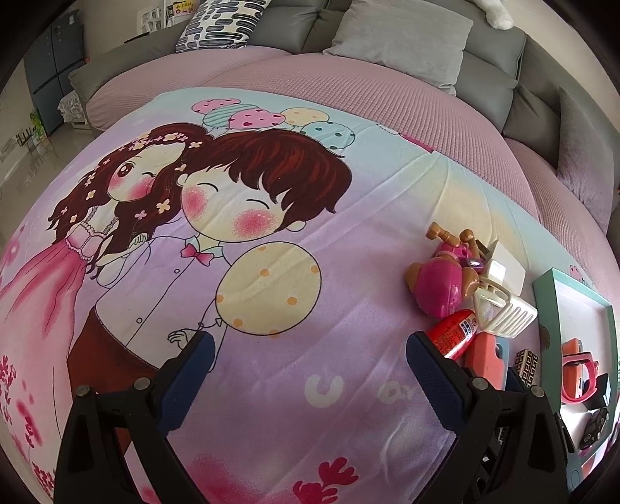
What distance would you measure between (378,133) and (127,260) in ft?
0.940

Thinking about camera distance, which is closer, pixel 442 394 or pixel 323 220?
pixel 442 394

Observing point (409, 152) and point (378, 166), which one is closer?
point (378, 166)

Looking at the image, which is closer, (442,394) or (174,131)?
(442,394)

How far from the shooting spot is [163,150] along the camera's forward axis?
0.619 ft

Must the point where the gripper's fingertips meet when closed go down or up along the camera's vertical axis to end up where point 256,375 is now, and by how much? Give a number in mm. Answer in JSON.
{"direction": "down", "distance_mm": 24}

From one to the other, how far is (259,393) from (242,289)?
0.207 feet

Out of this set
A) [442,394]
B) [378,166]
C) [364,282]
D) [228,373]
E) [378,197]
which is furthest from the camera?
[378,166]

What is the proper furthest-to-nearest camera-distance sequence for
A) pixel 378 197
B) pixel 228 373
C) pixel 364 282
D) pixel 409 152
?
pixel 409 152
pixel 378 197
pixel 364 282
pixel 228 373

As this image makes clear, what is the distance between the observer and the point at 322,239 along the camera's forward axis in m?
0.161

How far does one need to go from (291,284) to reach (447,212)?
0.159 metres

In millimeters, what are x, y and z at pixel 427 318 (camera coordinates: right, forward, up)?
(79, 143, -34)

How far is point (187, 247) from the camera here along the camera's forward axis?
0.151 meters

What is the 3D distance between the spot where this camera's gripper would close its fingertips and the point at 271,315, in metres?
0.023

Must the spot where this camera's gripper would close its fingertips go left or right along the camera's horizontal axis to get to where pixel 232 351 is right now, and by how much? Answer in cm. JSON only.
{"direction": "left", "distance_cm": 4.3}

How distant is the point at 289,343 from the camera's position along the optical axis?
13.0 centimetres

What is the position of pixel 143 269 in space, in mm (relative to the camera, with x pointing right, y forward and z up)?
(-116, 138, -2)

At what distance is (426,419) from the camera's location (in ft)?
0.365

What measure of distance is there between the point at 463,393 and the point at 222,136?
268mm

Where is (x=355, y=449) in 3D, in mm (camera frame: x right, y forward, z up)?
(25, 101, -100)

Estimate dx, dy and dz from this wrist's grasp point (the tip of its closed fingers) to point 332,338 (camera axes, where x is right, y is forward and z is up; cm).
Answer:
(1.4, 0.2, -0.7)

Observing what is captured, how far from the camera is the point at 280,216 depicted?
166 mm

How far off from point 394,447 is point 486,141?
0.524m

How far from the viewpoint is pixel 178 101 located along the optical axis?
25.8cm

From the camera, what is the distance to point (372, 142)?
0.230 m

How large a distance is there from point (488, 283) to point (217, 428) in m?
0.196

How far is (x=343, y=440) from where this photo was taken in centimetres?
10.4
